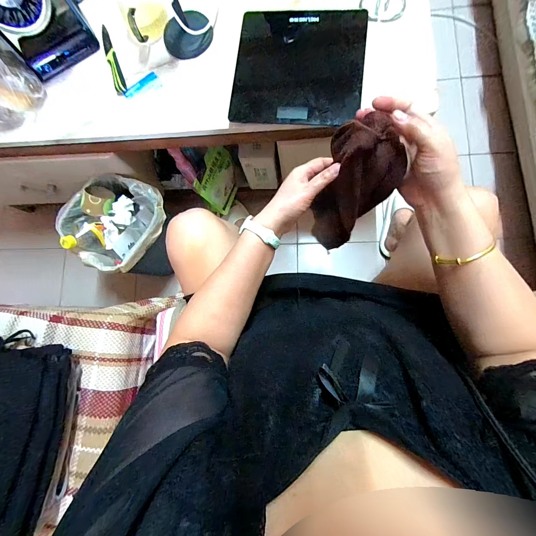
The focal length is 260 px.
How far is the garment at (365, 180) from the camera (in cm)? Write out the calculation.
Opposite edges: (401, 139), (312, 233)
Real size ≈ 19.6 cm
Apparent size = sqrt((401 - 312)^2 + (233 - 139)^2) = 129 px
Distance from the camera = focal length * real size / apparent size = 260 * 19.6 / 129 = 39.5 cm
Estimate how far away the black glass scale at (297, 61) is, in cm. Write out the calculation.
Opposite edges: (235, 68), (363, 68)
Real size ≈ 26.0 cm
Apparent size = 363 - 235 = 128 px
Distance from the camera = focal length * real size / apparent size = 260 * 26.0 / 128 = 52.8 cm
